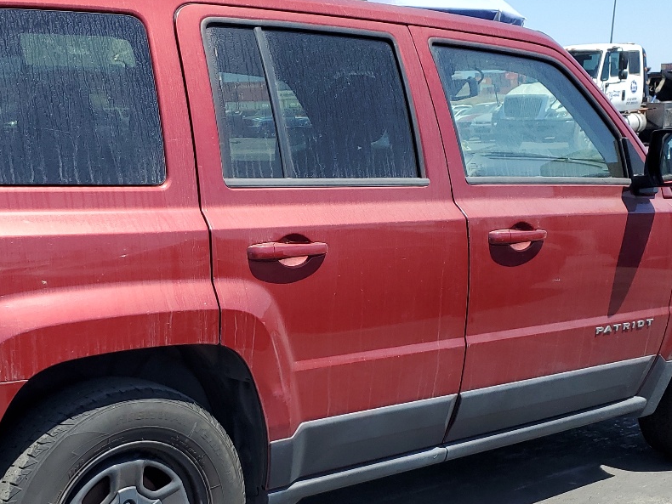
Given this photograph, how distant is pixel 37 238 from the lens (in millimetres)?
2855

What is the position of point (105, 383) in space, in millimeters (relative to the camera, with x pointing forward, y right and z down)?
(3050, -659, 376)

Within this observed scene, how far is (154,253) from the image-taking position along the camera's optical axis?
10.1 feet

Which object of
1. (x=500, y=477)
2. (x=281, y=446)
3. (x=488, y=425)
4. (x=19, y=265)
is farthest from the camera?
(x=500, y=477)

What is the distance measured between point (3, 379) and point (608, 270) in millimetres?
2619

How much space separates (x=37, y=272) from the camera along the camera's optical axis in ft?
9.34

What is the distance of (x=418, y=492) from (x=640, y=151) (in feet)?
5.68

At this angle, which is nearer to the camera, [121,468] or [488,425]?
[121,468]

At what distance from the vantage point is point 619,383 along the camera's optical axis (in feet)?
15.5

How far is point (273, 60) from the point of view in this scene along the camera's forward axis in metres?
3.56

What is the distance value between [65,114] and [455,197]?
152 centimetres

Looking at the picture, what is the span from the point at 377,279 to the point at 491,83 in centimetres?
108

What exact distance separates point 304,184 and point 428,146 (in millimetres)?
607

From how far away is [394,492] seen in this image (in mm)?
4835

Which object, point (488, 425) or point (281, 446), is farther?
point (488, 425)

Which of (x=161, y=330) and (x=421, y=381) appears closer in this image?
(x=161, y=330)

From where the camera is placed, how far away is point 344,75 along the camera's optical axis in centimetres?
376

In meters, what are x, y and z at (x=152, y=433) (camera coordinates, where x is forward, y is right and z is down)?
(3.08, -0.53, 0.52)

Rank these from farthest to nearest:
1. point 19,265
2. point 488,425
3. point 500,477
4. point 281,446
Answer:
point 500,477 → point 488,425 → point 281,446 → point 19,265

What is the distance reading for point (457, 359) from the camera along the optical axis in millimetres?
3964

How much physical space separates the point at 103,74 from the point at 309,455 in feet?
4.59

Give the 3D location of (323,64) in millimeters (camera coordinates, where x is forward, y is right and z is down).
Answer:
(3711, -46, -625)

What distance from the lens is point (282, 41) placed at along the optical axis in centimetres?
360
